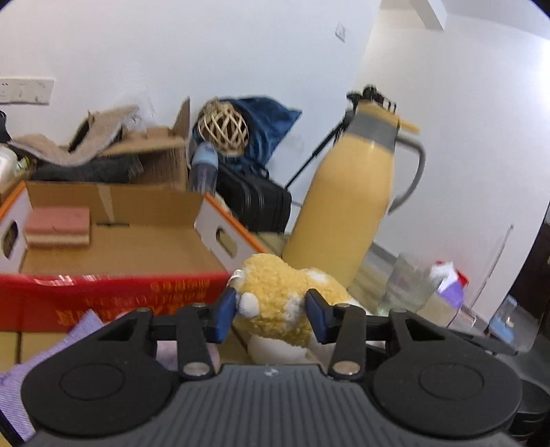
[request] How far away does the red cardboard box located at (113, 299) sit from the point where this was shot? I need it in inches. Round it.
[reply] Roughly 7 in from the viewpoint.
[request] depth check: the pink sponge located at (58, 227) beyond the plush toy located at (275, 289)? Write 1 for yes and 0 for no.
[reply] 1
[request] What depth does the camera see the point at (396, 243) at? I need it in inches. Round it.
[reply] 83 in.
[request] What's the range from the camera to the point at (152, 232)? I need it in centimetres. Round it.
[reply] I'd say 40 cm.
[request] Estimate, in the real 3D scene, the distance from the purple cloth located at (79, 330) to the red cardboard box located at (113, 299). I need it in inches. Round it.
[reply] They're about 2 in apart.
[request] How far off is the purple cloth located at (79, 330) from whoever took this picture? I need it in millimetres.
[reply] The depth is 147 mm.
